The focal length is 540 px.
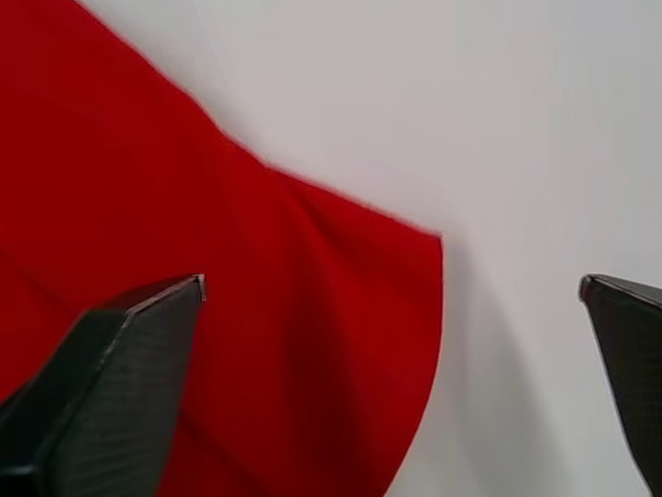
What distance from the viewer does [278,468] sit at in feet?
0.37

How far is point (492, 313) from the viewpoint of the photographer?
132 millimetres

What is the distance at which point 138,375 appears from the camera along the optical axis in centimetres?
7.3

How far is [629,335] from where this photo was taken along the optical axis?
0.08m

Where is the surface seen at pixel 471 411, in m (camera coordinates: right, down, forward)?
(0.034, 0.039, 0.126)

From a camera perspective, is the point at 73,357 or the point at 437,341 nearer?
the point at 73,357

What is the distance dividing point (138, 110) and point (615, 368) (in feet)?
0.39

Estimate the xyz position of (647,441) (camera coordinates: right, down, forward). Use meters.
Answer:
(0.047, 0.029, 0.076)

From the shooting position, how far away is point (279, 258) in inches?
4.99

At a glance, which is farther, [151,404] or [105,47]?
[105,47]

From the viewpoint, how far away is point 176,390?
9.1 cm

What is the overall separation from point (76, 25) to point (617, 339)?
0.479 feet

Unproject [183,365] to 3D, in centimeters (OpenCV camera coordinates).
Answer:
(-2.5, 2.0, 9.4)

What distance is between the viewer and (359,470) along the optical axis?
0.387 ft

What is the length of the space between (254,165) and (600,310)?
0.277 feet

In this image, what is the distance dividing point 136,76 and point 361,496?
114 millimetres

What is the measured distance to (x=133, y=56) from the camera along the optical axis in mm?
139

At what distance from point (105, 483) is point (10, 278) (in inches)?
2.95

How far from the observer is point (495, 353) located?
12.9cm

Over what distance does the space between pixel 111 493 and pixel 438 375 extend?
0.08 m

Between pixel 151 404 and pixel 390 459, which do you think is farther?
pixel 390 459
